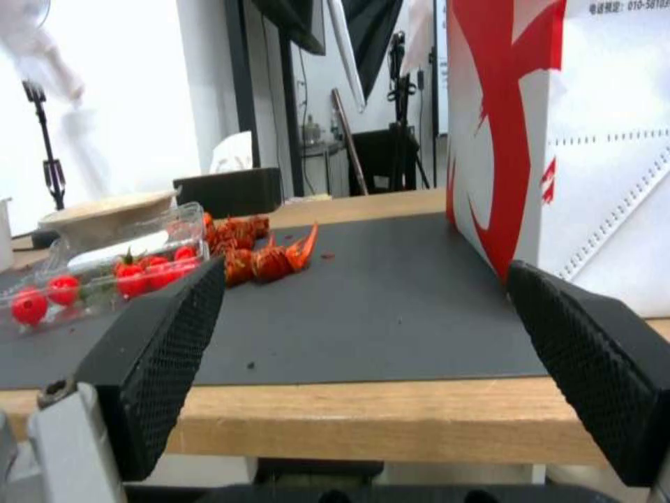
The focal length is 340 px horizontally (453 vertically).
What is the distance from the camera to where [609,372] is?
76 mm

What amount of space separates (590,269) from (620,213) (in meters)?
0.032

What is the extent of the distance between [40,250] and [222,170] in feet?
1.358

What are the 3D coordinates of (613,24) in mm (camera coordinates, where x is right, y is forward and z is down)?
(166, 200, -102)

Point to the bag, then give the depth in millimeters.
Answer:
(594,140), 210 millimeters

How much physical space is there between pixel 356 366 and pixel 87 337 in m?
0.268

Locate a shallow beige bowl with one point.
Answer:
[105, 207]

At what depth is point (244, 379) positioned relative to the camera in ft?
0.750

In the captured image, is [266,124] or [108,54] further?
[266,124]

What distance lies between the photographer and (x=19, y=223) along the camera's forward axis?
39.81 inches

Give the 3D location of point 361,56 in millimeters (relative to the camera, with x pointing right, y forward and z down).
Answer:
(98, 1280, -557)

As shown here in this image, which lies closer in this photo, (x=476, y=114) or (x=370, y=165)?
(x=476, y=114)

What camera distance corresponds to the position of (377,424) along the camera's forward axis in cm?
18.2

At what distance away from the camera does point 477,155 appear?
1.025 feet

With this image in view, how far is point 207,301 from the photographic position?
0.106 m

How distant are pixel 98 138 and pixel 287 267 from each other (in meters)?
0.824

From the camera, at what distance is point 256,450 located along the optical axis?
197 mm

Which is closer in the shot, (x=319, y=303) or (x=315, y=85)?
(x=319, y=303)

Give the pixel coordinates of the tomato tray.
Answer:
(105,272)

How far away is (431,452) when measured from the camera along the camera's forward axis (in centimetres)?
17.6
